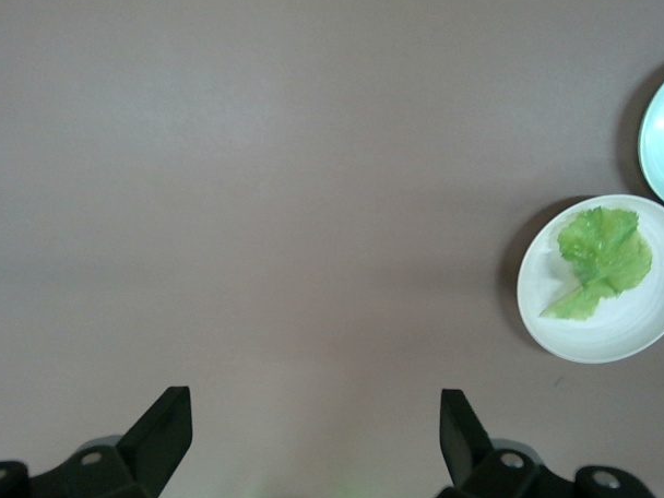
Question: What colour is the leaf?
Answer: Light green

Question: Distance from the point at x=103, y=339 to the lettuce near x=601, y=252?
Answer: 26.7 inches

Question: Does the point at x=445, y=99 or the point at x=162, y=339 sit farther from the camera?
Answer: the point at x=162, y=339

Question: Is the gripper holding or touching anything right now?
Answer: No, the gripper is open and isn't holding anything.

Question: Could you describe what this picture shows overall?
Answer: The camera looks down on a mostly bare, greyish surface. On the right there is a round dish with a leafy piece on it, and part of another dish is cut off by the edge of the photo. Two dark gripper fingers reach in from the bottom.

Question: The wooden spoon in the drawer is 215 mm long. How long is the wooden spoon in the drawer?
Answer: The wooden spoon is 215 mm long.

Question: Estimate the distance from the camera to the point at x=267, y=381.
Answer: 23.8 inches

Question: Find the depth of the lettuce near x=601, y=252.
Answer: 20.8 inches

